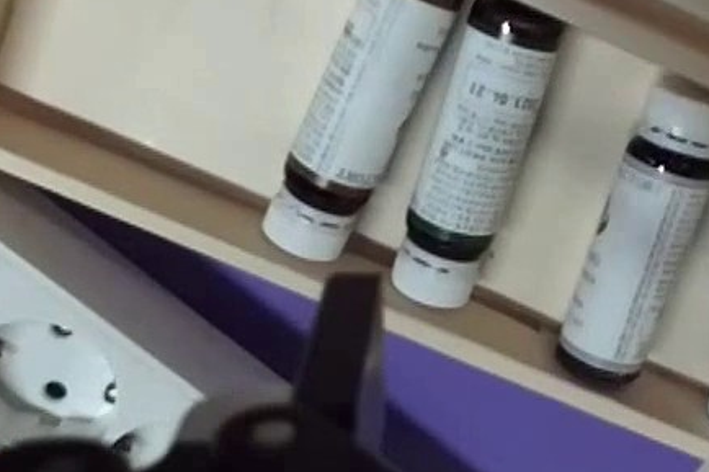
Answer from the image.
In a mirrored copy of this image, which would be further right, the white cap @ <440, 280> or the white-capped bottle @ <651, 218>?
the white cap
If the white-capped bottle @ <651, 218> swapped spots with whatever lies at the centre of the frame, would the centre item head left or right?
right
